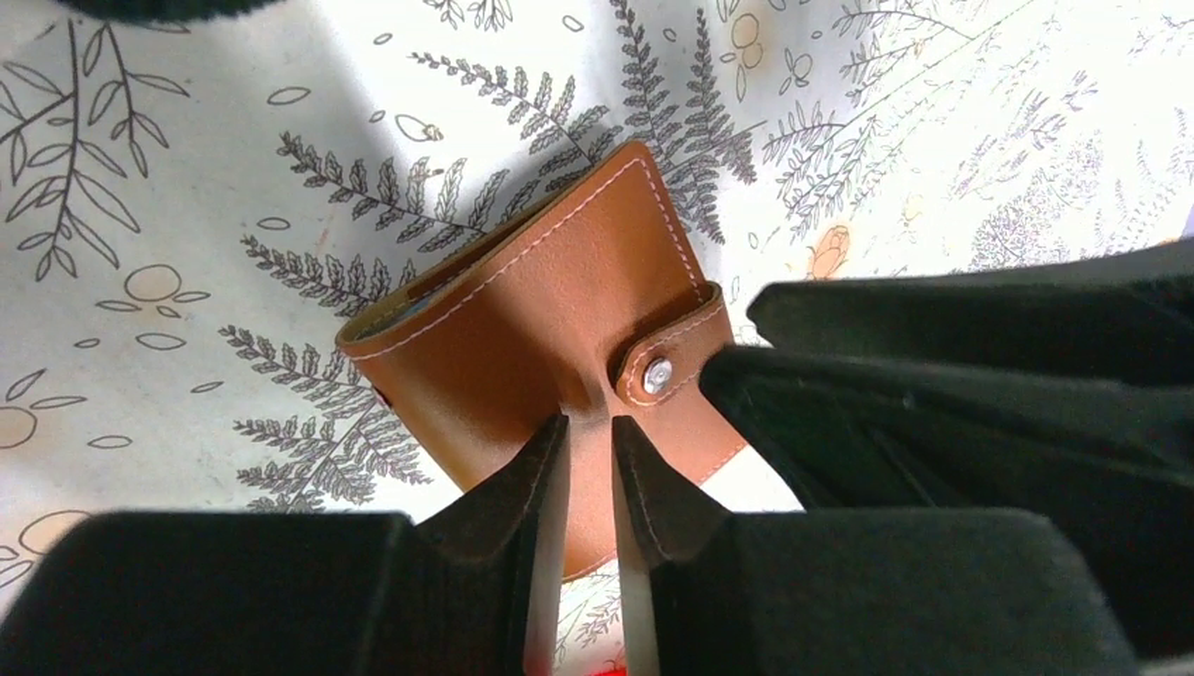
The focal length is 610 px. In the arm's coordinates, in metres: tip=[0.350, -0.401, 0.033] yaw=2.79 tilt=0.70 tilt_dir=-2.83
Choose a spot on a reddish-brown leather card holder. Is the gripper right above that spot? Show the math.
Reddish-brown leather card holder: at (565, 320)
Spot straight below the gripper: (586, 416)
Offset right in the image ≈ -0.006 m
Offset up in the image ≈ 0.029 m
Image right, in the arm's axes = (cos(yaw), sin(yaw)) = (cos(2.79), sin(2.79)) = (-0.939, 0.344)
Image up, in the arm's axes = (-sin(yaw), cos(yaw)) = (-0.344, -0.939)
Move = offset right · image right + offset up · image up = -0.006 · (-0.939, 0.344) + 0.029 · (-0.344, -0.939) = (-0.004, -0.029) m
Goal = tip + move = (0.350, -0.401) + (-0.004, -0.029) = (0.346, -0.430) m
Length of the move = √((-0.004)² + (-0.029)²) = 0.029 m
Lined up (within 0.02 m)? 0.029 ≥ 0.02, so no
